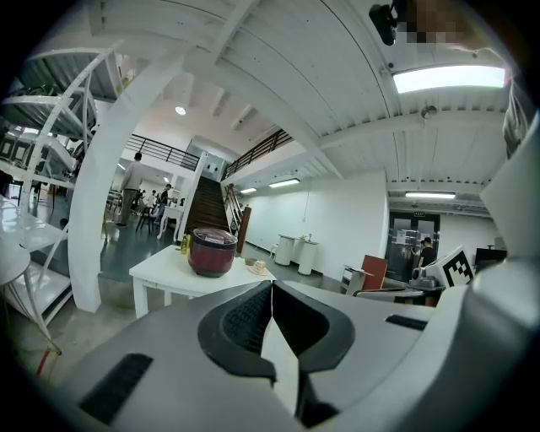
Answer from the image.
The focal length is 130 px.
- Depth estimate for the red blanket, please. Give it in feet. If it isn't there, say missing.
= missing
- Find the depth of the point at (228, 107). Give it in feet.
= 17.4
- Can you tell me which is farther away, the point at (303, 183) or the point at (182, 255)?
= point at (303, 183)
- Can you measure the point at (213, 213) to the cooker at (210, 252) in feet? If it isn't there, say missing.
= 13.4
